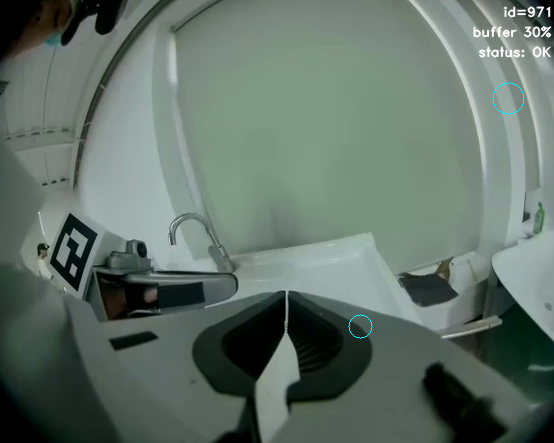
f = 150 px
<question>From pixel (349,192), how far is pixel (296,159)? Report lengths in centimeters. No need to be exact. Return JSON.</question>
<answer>{"estimate_cm": 27}</answer>
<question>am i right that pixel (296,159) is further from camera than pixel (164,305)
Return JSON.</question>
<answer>{"estimate": true}</answer>
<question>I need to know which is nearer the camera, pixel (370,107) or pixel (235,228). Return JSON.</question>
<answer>{"estimate": "pixel (370,107)"}</answer>
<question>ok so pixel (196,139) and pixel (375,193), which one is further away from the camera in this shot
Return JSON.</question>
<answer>{"estimate": "pixel (196,139)"}</answer>
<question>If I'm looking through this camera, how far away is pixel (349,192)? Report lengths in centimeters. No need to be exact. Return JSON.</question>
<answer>{"estimate_cm": 57}</answer>
